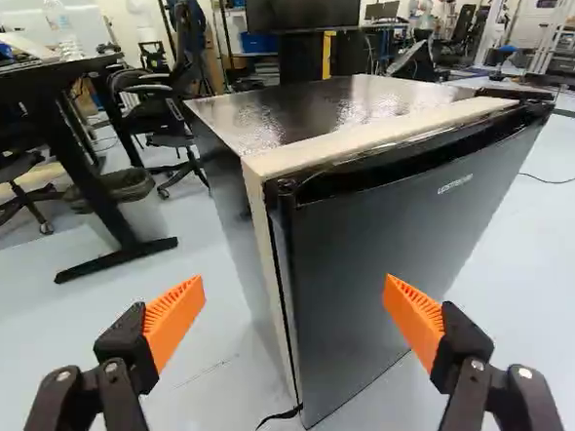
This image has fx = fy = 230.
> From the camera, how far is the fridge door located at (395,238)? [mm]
281 millimetres
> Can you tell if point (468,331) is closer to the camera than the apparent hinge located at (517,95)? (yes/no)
yes
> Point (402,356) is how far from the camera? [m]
0.741 metres
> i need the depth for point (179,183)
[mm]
1866 millimetres
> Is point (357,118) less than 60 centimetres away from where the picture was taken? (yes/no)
yes
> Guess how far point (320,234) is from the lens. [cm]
21.0 centimetres
